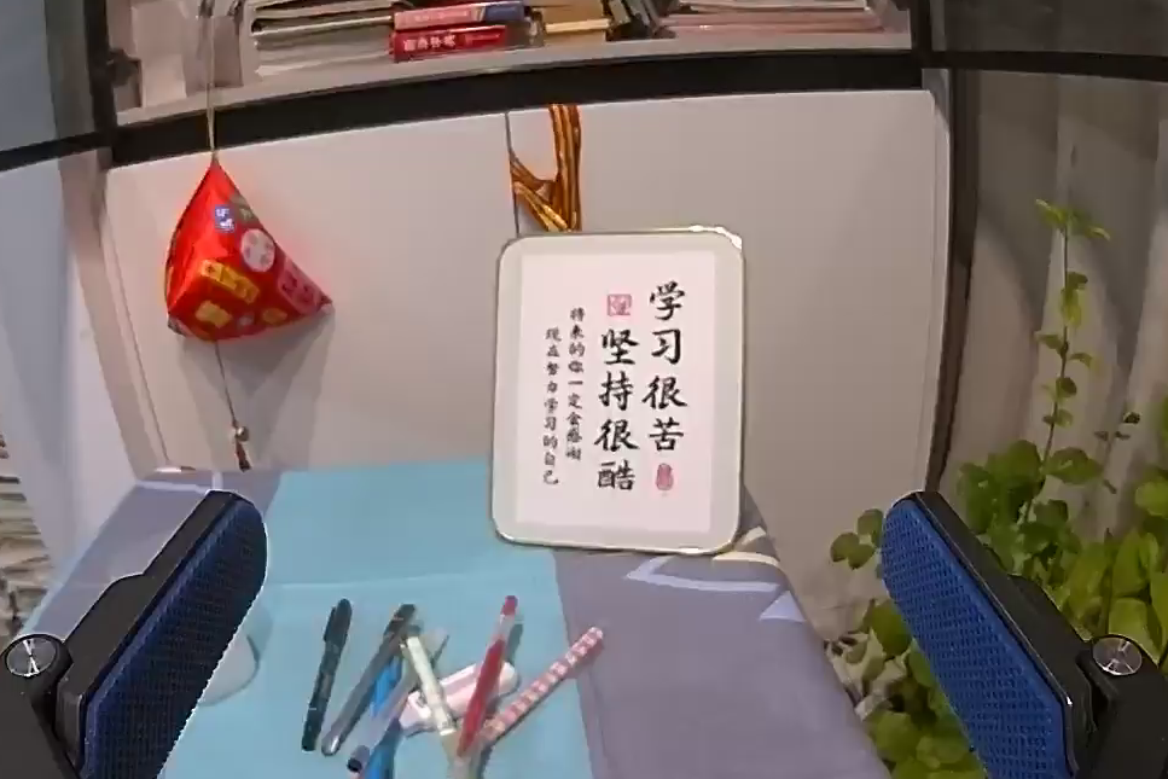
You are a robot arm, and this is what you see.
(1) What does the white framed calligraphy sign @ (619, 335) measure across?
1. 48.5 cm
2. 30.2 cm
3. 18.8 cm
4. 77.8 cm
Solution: 3
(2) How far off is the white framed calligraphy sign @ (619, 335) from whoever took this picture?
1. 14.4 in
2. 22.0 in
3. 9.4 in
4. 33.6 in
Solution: 2
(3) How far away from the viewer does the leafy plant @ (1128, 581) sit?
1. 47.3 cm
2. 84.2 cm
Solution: 1
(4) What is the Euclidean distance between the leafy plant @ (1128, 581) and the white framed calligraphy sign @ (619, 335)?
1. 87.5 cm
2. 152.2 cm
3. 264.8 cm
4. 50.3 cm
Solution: 4
